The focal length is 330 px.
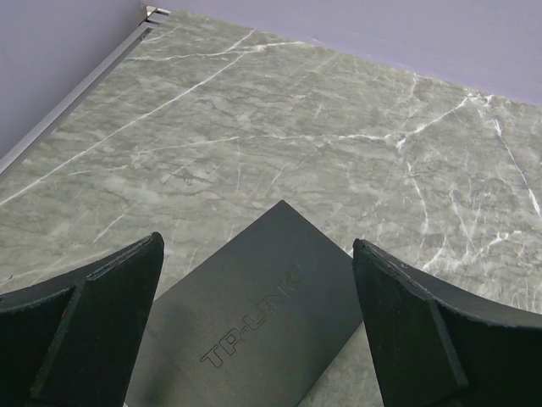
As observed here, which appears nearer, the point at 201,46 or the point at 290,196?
the point at 290,196

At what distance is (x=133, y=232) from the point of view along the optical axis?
0.251m

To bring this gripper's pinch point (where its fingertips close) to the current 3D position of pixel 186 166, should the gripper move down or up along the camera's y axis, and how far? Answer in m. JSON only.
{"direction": "up", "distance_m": 0.052}

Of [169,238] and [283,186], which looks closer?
[169,238]

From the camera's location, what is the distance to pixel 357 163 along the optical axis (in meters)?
0.328

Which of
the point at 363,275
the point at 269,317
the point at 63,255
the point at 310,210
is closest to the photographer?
the point at 363,275

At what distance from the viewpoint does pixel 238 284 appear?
21.4 centimetres

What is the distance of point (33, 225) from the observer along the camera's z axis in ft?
0.796

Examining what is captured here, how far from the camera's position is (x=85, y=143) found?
294 millimetres

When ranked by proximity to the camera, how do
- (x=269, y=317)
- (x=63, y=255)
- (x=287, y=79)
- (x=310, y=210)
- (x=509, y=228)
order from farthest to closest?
(x=287, y=79) → (x=509, y=228) → (x=310, y=210) → (x=63, y=255) → (x=269, y=317)

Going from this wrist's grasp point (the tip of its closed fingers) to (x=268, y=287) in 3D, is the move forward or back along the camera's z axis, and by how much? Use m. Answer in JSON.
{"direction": "forward", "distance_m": 0.066}

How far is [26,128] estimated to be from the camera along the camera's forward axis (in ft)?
1.074

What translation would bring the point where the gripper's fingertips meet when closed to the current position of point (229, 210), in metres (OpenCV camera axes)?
(-0.027, -0.013, 0.125)

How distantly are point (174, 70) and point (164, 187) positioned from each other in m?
0.168

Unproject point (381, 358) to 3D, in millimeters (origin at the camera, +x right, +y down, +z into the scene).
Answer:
(38, 52, 112)

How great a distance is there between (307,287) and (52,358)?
0.534 feet

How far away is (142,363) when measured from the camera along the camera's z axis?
18.0 cm

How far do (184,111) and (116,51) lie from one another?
155 mm

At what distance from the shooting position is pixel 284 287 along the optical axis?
217 millimetres

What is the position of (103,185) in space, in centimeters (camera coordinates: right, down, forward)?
(-13.7, -1.7, 27.1)

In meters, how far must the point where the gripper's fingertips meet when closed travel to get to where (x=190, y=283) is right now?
0.081

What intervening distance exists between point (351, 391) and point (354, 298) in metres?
0.057

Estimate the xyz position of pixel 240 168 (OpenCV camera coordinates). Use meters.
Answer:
(-0.027, -0.034, 0.302)

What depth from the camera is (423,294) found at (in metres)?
0.085

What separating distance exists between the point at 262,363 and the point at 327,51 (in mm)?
399

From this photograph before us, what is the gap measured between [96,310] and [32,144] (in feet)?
0.898
